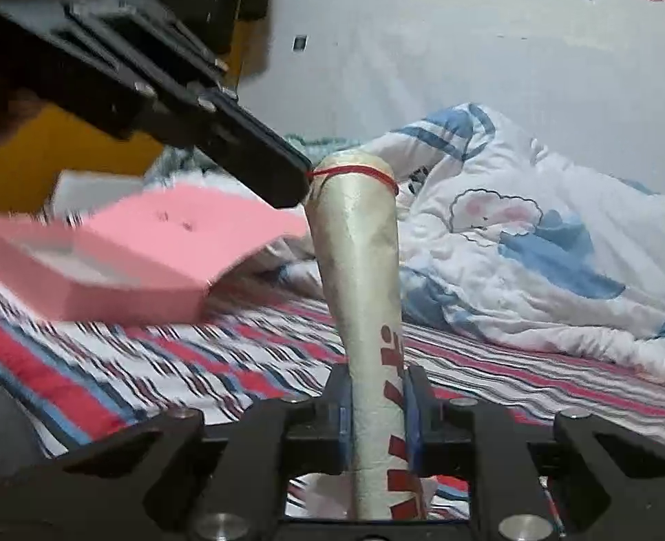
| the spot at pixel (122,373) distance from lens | 16.2 in |
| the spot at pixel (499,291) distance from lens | 33.6 in |
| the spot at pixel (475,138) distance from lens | 40.3 in |
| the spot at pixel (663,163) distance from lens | 48.2 in |
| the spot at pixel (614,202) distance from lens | 35.4 in |
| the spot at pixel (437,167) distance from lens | 41.0 in |
